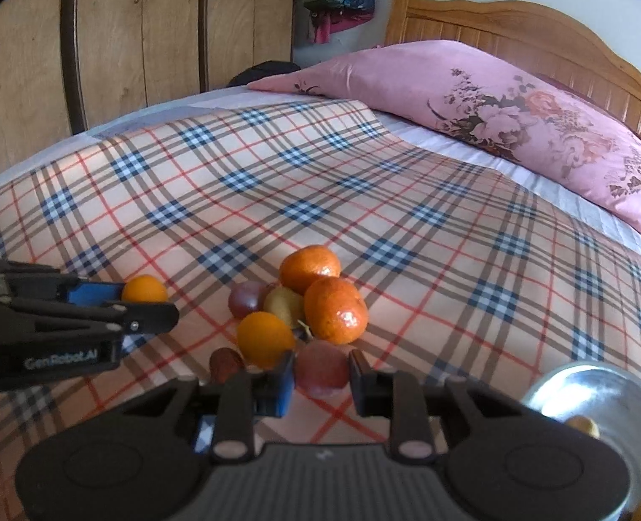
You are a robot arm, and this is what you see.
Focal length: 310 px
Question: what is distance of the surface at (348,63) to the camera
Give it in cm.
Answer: 72 centimetres

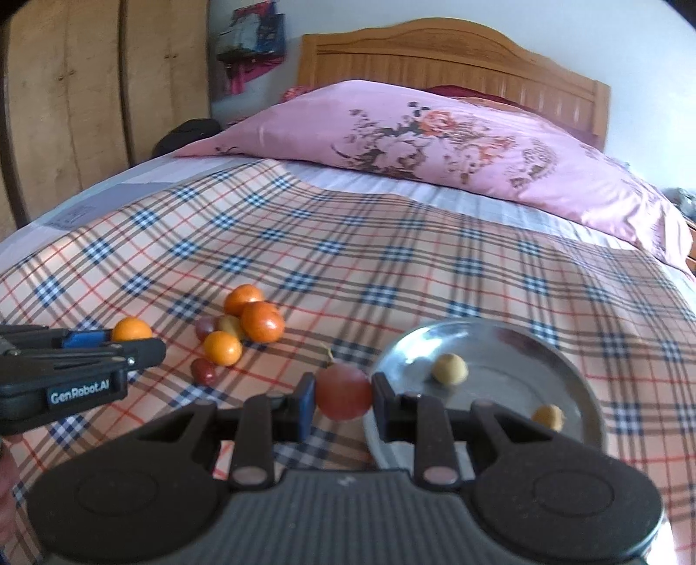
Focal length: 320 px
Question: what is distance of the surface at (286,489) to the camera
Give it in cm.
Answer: 5 centimetres

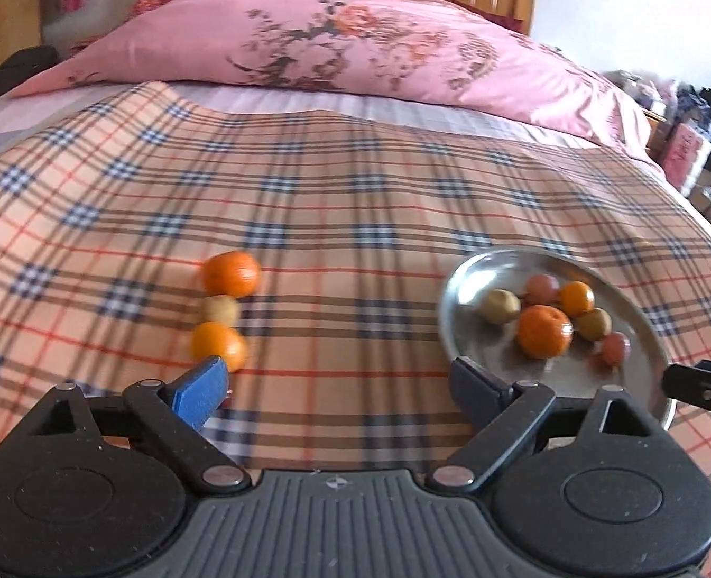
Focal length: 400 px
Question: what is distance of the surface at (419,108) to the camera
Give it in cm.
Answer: 73 centimetres

